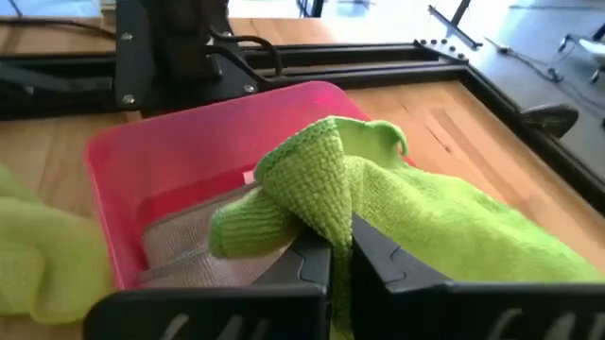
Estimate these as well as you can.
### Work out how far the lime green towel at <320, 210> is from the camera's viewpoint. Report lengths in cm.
about 8.5 cm

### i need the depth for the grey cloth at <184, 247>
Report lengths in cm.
about 19.5 cm

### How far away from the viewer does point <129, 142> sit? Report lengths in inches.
about 7.8 in

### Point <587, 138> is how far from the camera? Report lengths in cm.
about 202.8 cm

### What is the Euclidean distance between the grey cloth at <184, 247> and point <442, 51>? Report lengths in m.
about 0.435 m

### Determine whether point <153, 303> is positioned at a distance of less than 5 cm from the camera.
yes

